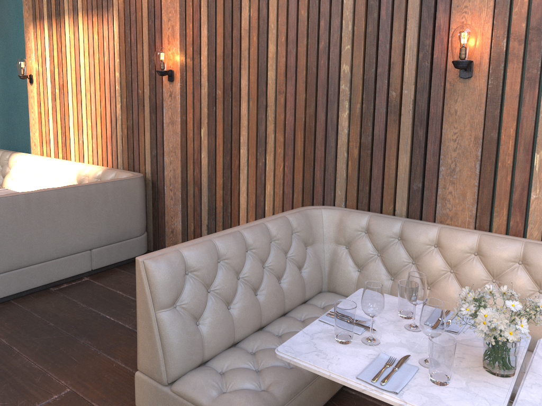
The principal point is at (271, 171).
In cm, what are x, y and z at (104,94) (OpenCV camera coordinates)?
(-186, -86, 523)

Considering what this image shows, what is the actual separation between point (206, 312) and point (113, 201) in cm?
231

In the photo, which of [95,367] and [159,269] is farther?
[95,367]

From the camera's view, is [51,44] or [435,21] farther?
[51,44]

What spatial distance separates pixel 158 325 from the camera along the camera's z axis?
2.25m

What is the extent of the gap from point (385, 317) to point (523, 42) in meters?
1.80

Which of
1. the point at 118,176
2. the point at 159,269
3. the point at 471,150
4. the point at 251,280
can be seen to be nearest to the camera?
the point at 159,269

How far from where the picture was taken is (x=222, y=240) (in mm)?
2648

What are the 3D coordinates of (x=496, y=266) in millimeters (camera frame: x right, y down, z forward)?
(1302, 548, 2708)

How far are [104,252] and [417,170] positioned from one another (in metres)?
2.93

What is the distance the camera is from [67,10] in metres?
5.48

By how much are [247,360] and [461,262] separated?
1409mm

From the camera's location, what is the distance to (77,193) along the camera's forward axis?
13.5 ft

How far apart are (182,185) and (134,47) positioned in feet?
5.03

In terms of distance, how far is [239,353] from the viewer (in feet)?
8.05

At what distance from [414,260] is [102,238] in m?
2.82

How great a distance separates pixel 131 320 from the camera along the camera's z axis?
346cm

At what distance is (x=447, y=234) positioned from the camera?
9.55ft

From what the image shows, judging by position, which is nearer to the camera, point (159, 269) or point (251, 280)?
point (159, 269)

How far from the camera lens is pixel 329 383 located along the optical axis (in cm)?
247

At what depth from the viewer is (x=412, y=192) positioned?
3.21 meters

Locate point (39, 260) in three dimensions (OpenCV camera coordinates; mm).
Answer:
(-1920, 740, 3892)

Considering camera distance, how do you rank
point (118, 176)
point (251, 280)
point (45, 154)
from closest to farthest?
point (251, 280)
point (118, 176)
point (45, 154)
